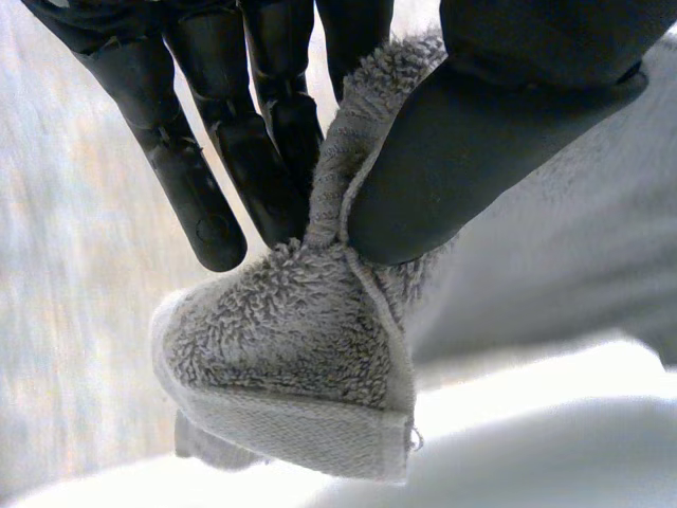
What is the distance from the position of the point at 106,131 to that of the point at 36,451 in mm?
419

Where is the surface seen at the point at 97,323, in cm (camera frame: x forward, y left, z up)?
(54.0, 31.6, -8.6)

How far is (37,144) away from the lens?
20.65 inches

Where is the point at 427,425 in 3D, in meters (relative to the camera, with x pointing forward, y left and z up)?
(0.543, -0.116, -0.221)

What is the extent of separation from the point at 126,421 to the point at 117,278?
0.623ft

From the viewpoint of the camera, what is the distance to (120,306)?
0.546m

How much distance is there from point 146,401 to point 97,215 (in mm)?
255

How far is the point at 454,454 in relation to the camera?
47.5 cm

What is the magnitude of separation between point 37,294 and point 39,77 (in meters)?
0.277

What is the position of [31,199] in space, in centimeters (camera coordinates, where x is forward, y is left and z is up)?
(52.3, 39.2, 7.4)

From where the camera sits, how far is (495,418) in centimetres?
54.1

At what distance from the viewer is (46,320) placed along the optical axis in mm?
525

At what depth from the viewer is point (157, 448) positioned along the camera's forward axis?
21.84 inches

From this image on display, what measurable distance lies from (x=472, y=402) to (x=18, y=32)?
77.1cm

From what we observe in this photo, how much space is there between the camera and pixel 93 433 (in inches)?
21.13

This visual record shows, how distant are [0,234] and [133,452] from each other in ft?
1.073

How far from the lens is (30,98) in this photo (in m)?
0.523

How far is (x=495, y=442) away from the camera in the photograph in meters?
0.488
